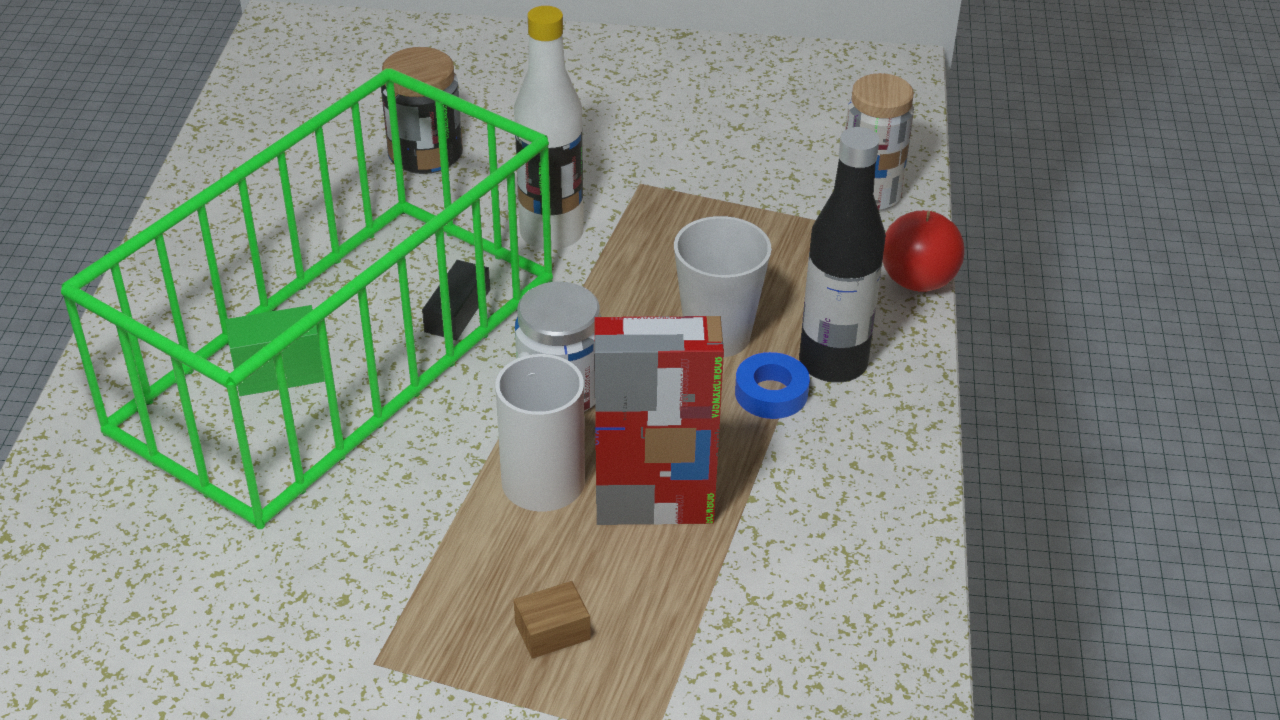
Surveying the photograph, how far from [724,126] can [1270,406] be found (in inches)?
52.81

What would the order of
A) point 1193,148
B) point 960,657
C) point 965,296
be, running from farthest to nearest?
point 1193,148, point 965,296, point 960,657

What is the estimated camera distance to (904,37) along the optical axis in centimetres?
184.5

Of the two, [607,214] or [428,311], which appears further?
[607,214]

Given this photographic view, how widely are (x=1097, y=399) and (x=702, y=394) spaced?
1595 millimetres

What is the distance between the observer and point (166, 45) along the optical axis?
3.407 meters

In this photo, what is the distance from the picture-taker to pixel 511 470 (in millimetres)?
1322

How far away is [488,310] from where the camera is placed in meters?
1.518

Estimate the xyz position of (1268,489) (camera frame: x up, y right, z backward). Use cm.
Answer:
(-19.3, 93.5, -254.4)

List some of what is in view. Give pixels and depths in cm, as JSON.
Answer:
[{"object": "box", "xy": [657, 418], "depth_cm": 125.3}]

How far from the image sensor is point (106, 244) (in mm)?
2940

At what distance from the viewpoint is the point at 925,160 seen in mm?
1692

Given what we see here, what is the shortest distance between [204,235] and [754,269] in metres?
0.451

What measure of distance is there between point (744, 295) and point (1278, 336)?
5.502 feet

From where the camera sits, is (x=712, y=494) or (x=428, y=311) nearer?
(x=712, y=494)

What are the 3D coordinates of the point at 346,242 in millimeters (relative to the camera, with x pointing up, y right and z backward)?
(108, -269, -1567)

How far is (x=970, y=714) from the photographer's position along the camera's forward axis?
120.4cm

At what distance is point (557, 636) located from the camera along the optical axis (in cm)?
122.8
